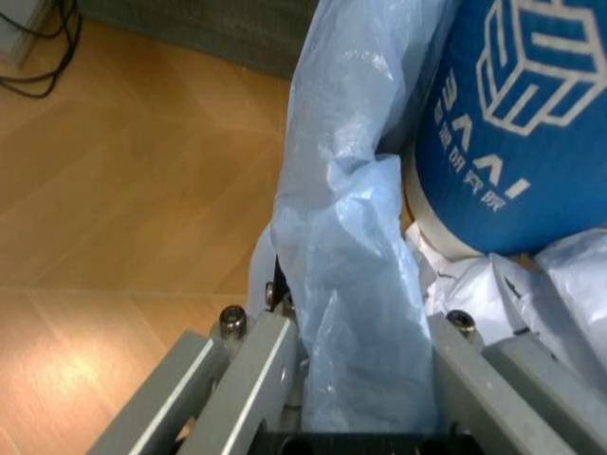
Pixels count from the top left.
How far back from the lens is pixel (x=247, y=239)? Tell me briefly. Pixel (x=247, y=239) sits about 88.5 centimetres away.
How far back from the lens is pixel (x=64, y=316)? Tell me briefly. Pixel (x=64, y=316) sits about 69.8 centimetres away.
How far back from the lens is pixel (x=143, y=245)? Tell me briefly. Pixel (x=143, y=245) sits about 79.2 centimetres away.
